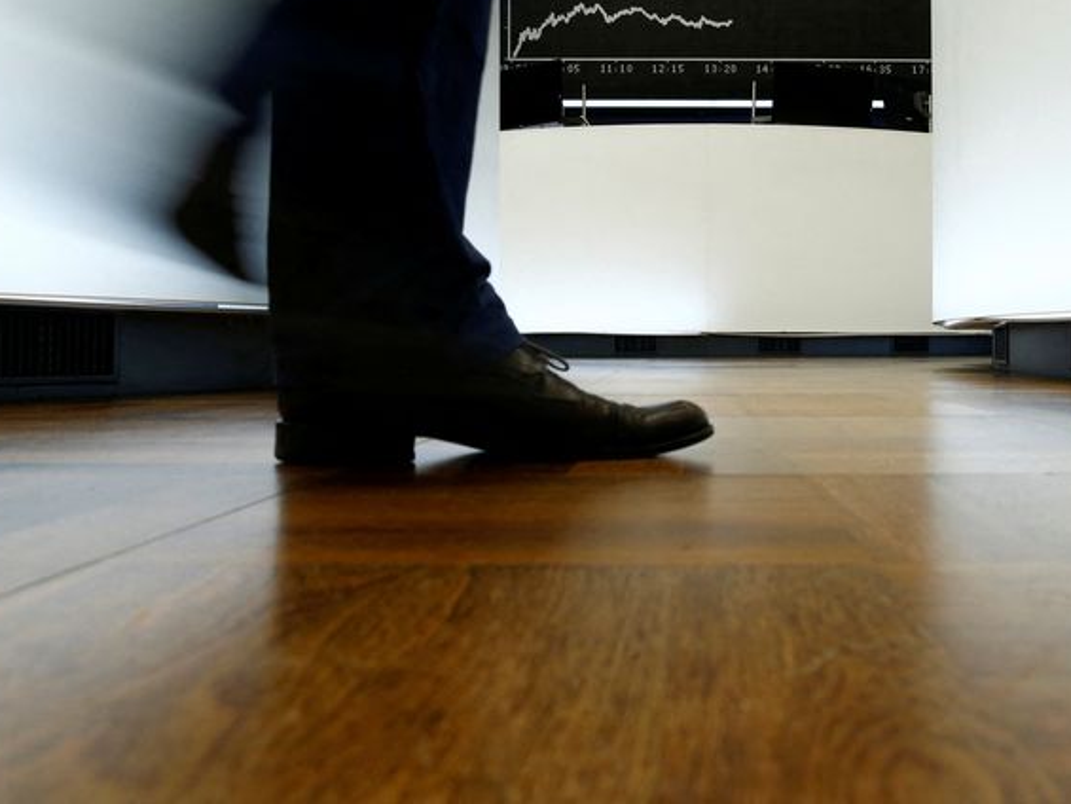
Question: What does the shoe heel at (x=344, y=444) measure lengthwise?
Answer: 0.093 m

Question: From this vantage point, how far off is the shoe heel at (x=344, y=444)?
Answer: 0.724 m

